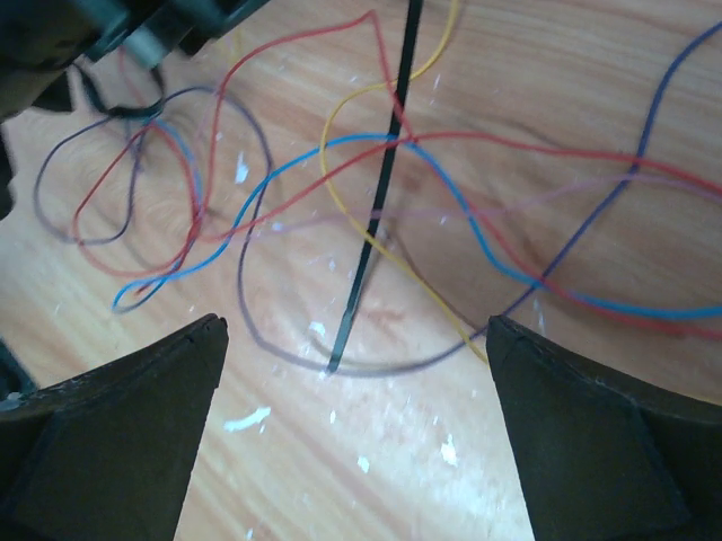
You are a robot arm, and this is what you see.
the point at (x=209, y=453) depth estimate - 0.253 m
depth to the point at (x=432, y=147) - 0.196 m
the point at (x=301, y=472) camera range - 0.224 m
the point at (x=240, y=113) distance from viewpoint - 0.247 m
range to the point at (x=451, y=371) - 0.190 m
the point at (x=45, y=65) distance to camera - 0.159 m
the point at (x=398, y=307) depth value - 0.202 m
